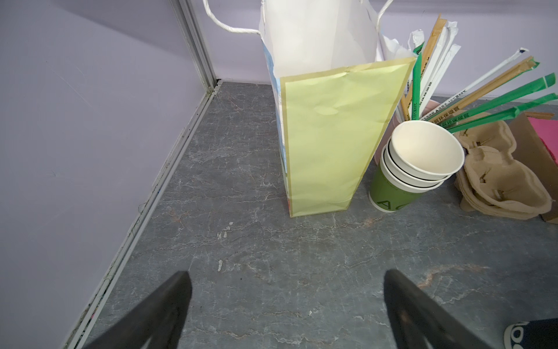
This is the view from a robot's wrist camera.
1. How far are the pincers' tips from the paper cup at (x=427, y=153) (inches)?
12.2 in.
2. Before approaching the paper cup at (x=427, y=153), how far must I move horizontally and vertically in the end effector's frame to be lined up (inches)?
8.8 in right, then 0.9 in down.
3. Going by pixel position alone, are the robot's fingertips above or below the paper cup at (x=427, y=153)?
Below.
